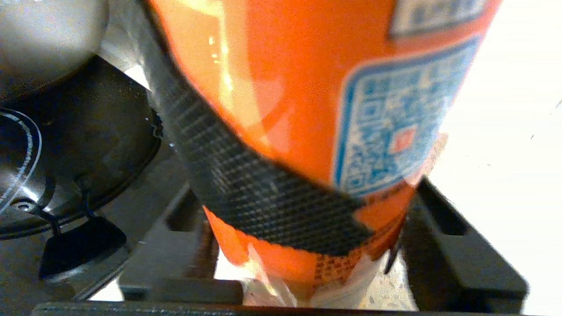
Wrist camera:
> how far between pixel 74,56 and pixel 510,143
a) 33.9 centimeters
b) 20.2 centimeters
a
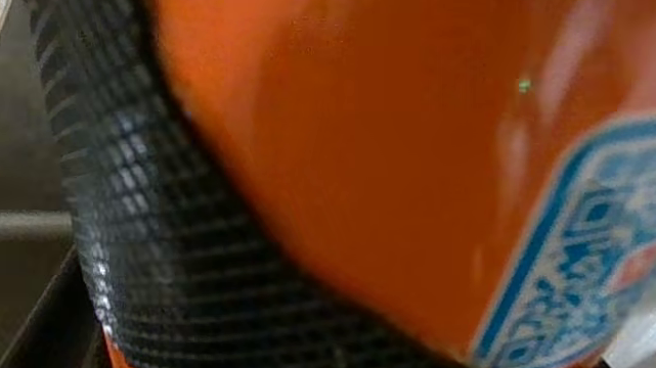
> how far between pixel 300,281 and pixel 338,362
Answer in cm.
1.0 centimeters
